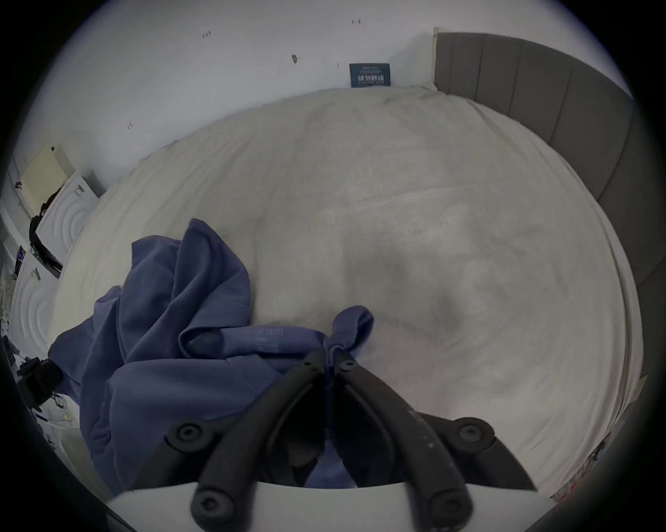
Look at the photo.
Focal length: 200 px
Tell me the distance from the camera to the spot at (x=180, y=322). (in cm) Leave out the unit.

12.0

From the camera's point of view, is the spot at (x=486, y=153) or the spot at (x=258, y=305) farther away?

spot at (x=486, y=153)

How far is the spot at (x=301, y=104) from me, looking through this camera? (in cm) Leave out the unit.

43.0

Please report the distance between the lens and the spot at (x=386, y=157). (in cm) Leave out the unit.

20.4

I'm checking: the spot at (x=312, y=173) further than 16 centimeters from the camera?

yes

